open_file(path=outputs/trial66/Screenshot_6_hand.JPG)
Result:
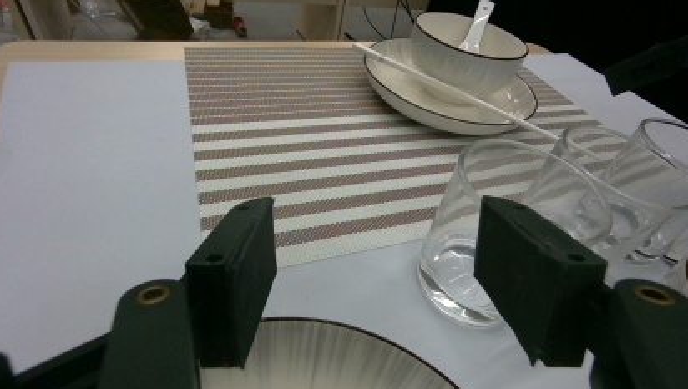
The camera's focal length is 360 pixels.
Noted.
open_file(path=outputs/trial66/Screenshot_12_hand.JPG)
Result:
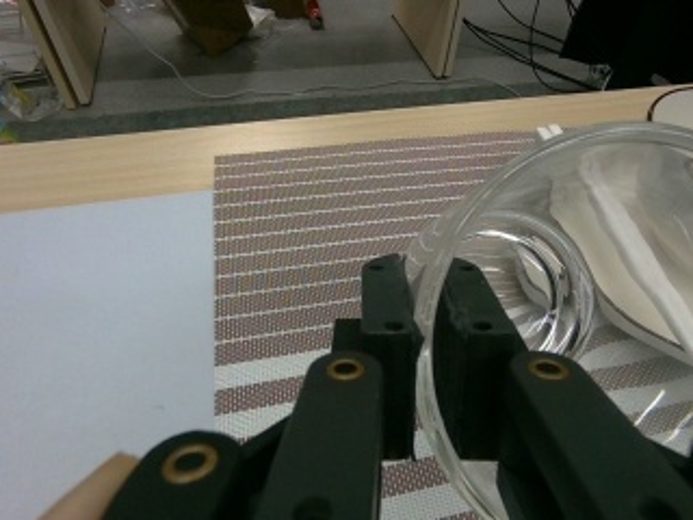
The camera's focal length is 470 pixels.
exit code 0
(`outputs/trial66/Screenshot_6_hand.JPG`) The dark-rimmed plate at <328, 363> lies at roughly 15 cm from the camera.
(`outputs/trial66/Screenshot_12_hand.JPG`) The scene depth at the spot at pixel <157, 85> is 157 cm.
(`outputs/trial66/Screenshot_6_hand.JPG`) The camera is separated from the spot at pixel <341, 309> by 20 cm.
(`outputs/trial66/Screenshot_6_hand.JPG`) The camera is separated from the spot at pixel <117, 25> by 182 cm.
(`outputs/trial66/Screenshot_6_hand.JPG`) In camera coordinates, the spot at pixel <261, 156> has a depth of 28 cm.
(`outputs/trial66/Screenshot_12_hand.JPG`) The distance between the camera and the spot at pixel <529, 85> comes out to 168 cm.
